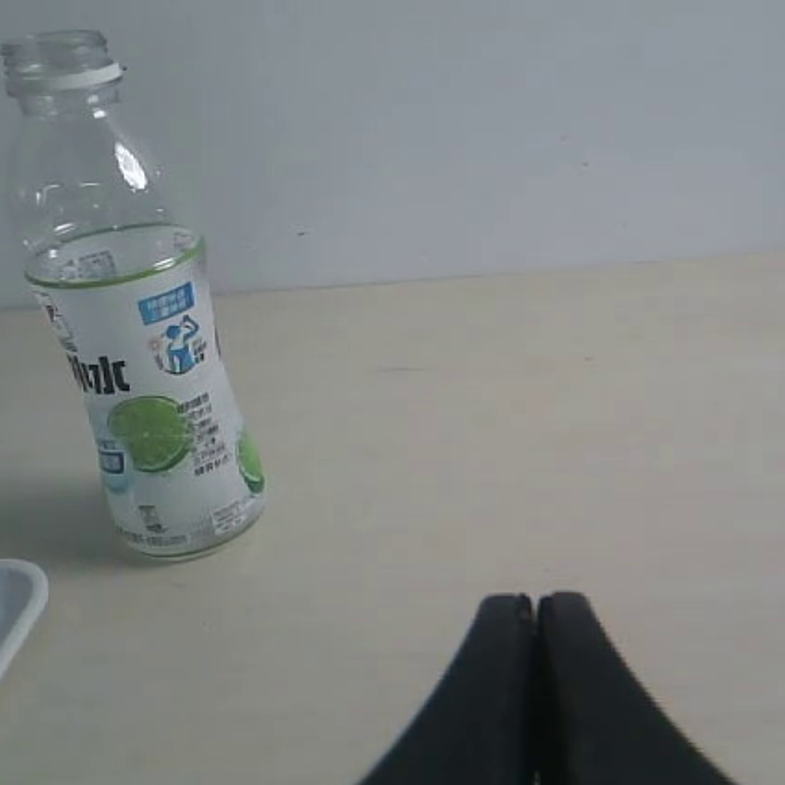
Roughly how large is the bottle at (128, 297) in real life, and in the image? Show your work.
Actual span: about 22.6 cm
Edges: (33, 36), (218, 544)
Apparent span = sqrt((218 - 33)^2 + (544 - 36)^2) = 541 px
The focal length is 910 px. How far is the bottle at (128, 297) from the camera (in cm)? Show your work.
Distance from the camera = focal length * actual span / apparent span = 910 * 22.6 / 541 = 38.0 cm
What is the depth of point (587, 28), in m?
0.608
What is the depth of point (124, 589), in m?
0.422
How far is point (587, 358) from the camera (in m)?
0.591
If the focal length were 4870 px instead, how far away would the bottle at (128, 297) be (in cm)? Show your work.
Distance from the camera = focal length * actual span / apparent span = 4870 * 22.6 / 541 = 203.4 cm
